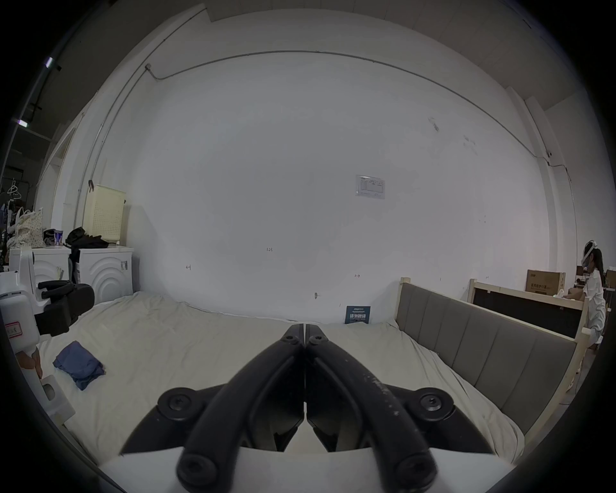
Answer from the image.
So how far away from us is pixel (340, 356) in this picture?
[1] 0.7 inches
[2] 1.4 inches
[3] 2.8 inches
3

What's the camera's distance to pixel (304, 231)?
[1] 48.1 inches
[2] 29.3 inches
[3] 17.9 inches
1

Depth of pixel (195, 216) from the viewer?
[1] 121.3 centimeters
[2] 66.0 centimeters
1

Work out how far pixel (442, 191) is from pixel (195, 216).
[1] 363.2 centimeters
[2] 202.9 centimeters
2

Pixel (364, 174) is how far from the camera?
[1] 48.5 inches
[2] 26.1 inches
1

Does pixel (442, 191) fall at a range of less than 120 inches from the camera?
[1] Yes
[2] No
1

